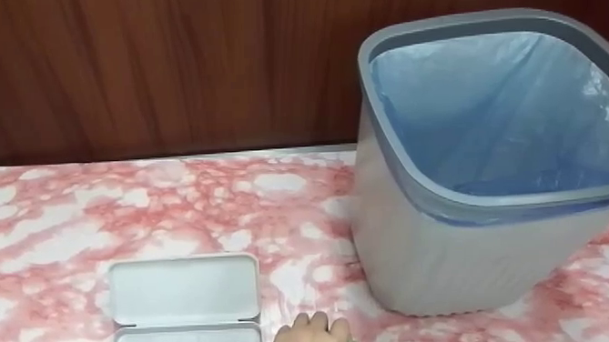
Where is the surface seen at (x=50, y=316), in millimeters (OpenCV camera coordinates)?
(-359, 208, 623)

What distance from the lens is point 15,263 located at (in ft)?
2.196

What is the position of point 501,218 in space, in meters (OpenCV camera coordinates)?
(0.165, 0.041, 0.453)

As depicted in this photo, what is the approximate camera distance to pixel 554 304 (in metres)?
0.697

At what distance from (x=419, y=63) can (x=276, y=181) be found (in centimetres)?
31.4

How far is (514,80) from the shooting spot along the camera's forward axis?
62.4 cm

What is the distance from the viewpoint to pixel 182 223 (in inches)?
28.99

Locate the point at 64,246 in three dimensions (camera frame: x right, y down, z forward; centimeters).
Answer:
(-37.4, 11.8, 69.5)

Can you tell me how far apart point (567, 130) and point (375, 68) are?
21.1 cm

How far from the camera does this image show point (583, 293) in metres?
0.714

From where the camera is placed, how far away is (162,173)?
79.6 cm

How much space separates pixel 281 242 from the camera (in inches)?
28.68

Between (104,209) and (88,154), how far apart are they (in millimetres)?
138

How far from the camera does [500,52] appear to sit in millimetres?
597

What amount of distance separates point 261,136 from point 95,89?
29.6 centimetres

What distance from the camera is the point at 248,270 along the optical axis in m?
0.633

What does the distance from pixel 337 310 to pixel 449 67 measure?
33.3cm
